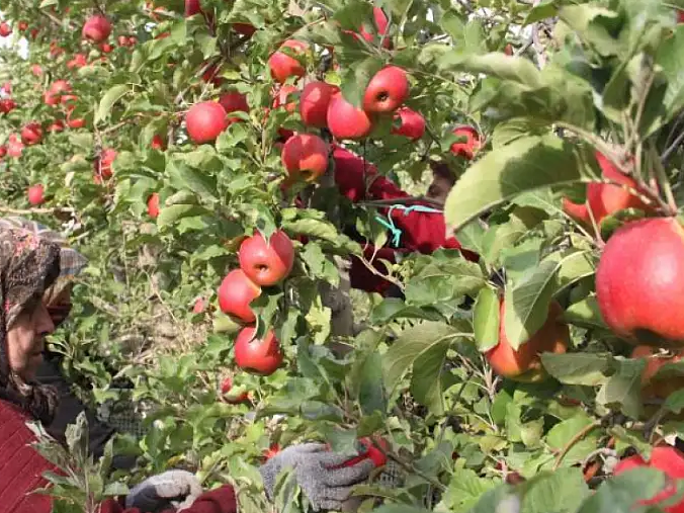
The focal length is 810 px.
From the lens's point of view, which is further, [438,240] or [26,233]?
[438,240]

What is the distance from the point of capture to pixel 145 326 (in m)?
3.99

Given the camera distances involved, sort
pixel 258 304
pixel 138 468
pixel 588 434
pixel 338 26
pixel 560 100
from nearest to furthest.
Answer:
pixel 560 100
pixel 588 434
pixel 338 26
pixel 258 304
pixel 138 468

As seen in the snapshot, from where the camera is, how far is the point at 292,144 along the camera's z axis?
1623 millimetres

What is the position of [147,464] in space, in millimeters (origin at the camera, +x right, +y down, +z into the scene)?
(-500, 535, 2058)

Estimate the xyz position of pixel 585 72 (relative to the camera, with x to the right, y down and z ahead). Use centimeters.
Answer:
(17, -13, 59)

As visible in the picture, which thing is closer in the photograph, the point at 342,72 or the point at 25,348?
the point at 342,72

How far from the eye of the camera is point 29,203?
11.9 feet

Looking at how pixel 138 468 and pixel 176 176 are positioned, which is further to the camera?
pixel 138 468

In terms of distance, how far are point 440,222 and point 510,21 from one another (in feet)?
1.74

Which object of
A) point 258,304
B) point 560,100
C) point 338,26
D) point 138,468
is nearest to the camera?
point 560,100

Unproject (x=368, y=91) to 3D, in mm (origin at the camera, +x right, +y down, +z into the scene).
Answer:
(47, -294, 1465)

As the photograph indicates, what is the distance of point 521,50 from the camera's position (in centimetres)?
123

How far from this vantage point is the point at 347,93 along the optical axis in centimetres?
122

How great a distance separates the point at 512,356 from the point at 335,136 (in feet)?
2.74

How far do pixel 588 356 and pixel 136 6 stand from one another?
2060 millimetres

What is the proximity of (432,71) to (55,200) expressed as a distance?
2.25 meters

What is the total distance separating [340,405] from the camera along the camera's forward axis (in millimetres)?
920

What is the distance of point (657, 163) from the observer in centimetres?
65

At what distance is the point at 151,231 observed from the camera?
86.3 inches

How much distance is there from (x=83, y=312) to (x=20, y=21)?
7.35 feet

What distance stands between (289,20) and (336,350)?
0.70m

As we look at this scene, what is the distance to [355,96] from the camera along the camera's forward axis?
122 cm
